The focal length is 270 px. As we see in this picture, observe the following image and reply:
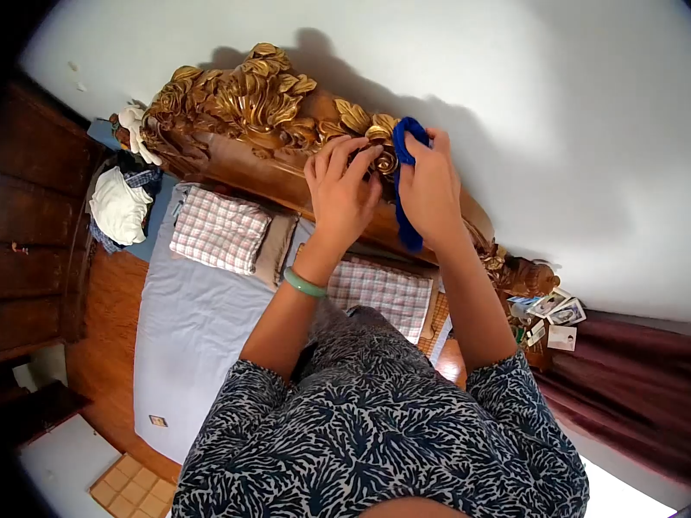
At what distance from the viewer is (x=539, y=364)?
1225mm

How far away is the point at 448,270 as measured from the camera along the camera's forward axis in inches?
11.17

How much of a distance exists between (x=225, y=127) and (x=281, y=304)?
36.1 cm

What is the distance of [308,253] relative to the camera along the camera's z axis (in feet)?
1.112

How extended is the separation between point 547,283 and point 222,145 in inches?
60.66

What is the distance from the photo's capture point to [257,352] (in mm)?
341

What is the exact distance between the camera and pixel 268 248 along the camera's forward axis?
4.002ft

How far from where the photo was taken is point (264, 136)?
36.8cm

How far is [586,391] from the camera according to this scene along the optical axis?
908 millimetres

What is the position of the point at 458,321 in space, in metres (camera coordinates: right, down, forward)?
(0.146, 0.082, 0.316)

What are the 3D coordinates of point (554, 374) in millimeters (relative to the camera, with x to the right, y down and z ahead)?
(1272, 728, 1136)

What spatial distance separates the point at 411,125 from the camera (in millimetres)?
296

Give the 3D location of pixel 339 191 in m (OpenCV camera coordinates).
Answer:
(-0.007, -0.079, 0.304)

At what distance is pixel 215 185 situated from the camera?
1.329 meters

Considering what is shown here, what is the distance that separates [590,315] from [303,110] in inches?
77.36

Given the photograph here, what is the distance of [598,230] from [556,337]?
0.826 metres
